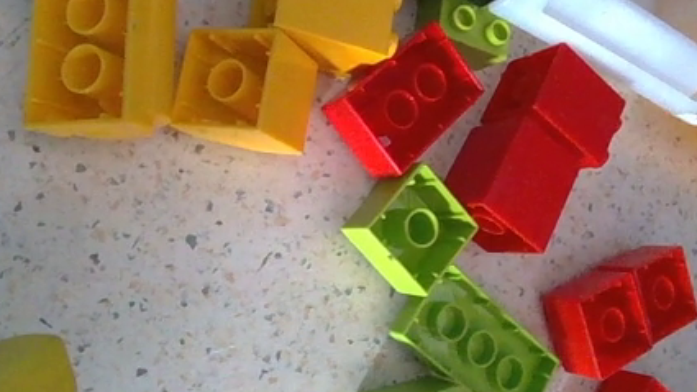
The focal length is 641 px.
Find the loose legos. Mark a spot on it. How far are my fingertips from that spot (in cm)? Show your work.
Where the fingertips would meet: at (384, 371), depth ≈ 9.3 cm
Loose legos: at (523, 155), depth ≈ 22.4 cm
Ahead = object depth − fingertip depth = 22.4 − 9.3 = 13.1 cm
Right of the fingertips ≈ 5.1 cm
Down from the fingertips ≈ -2.8 cm
Distance = √(ahead² + right² + down²) = √(13.1² + 5.1² + (-2.8)²) = 14.3 cm
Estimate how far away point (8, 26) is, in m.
0.181
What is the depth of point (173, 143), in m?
0.198
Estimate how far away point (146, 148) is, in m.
0.194
